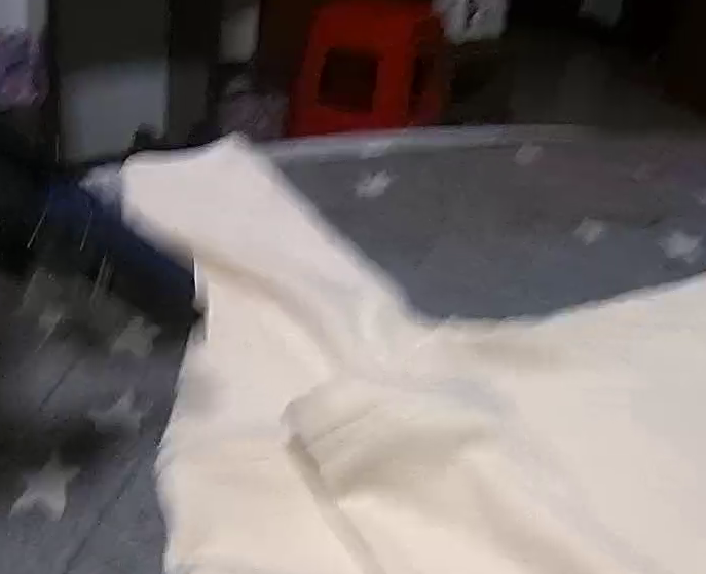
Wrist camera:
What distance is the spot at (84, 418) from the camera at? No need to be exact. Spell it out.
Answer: Two hundred fifty millimetres.
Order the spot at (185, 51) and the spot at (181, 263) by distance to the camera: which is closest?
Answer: The spot at (181, 263).
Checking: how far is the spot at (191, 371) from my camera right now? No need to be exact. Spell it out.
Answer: Two hundred sixty-three millimetres.
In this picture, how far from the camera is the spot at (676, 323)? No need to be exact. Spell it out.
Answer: Three hundred twenty-two millimetres.
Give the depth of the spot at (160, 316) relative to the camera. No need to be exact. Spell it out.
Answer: Two hundred fifty millimetres.
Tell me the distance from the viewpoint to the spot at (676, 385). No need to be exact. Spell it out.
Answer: Two hundred eighty-three millimetres.
